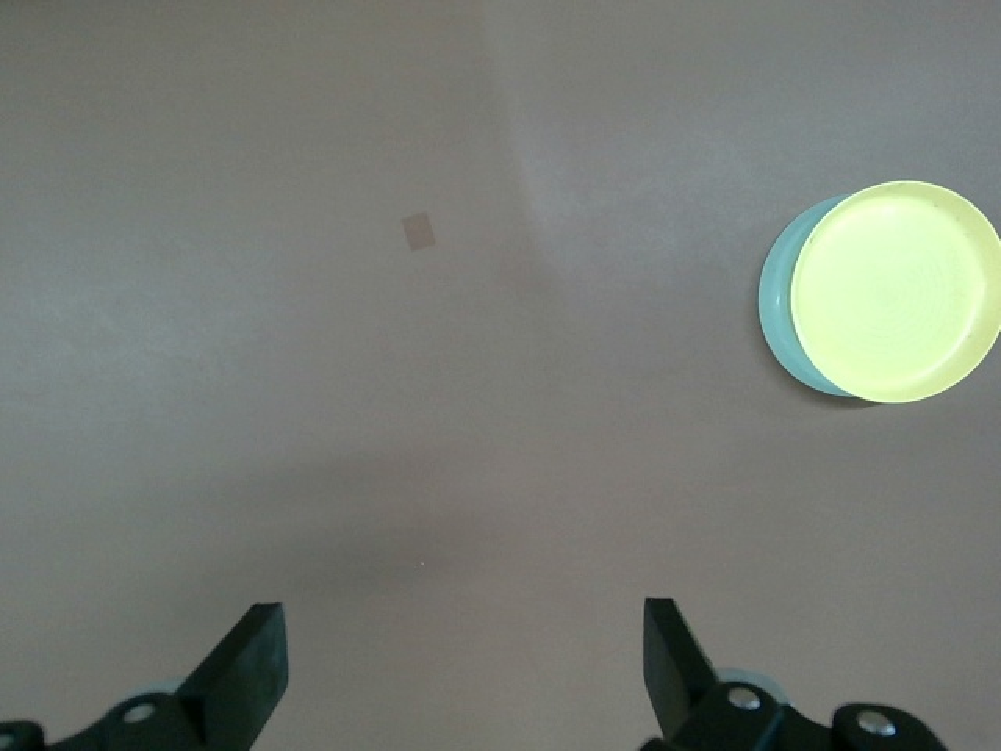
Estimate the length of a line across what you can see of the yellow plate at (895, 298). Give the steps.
Real span ≈ 18.4 cm
Edges: (895, 182), (895, 401)
Apparent span = 401 − 182 = 219 px
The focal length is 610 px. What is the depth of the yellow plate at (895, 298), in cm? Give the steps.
Distance = focal length × real span ÷ apparent span = 610 × 18.4 ÷ 219 = 51.3 cm
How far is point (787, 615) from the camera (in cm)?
57.0
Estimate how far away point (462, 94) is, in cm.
52.4
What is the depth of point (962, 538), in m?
0.561
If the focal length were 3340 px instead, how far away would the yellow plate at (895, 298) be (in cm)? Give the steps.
Distance = focal length × real span ÷ apparent span = 3340 × 18.4 ÷ 219 = 280.6 cm
